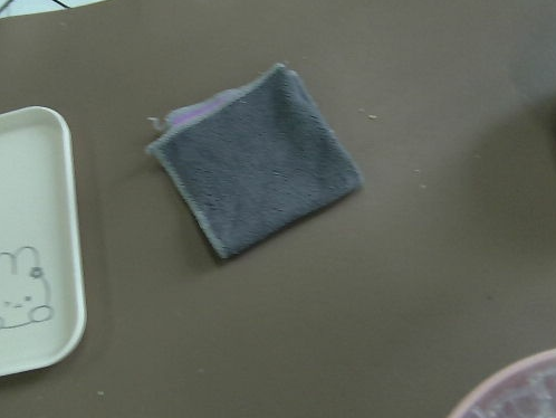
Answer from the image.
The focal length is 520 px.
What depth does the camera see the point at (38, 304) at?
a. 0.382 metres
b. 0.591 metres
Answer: a.
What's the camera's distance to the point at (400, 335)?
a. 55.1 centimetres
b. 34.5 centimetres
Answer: b.
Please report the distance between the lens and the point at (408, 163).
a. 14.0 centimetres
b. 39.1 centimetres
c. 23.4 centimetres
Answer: b.
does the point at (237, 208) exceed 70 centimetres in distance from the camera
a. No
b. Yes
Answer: a.
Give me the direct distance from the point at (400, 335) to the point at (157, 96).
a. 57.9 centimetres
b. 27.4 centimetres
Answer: b.
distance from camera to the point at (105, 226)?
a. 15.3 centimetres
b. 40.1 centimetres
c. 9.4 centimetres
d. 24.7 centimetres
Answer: b.
